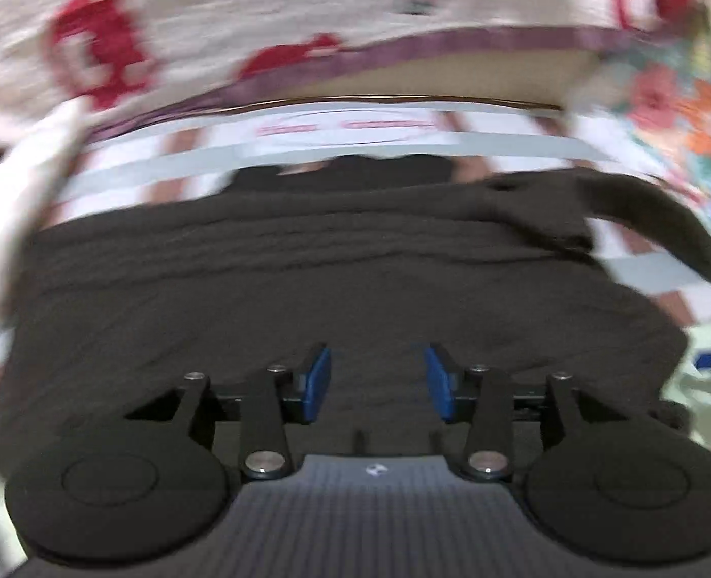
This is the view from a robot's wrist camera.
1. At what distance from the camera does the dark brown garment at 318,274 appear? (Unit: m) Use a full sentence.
Looking through the camera, the dark brown garment at 318,274 is about 0.367 m away.
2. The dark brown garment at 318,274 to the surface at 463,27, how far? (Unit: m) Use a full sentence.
The dark brown garment at 318,274 and the surface at 463,27 sit about 0.461 m from each other.
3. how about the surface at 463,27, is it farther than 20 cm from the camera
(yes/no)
Yes
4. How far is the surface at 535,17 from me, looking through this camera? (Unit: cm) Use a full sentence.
The depth of the surface at 535,17 is 45.5 cm.
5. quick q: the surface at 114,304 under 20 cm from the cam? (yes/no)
No
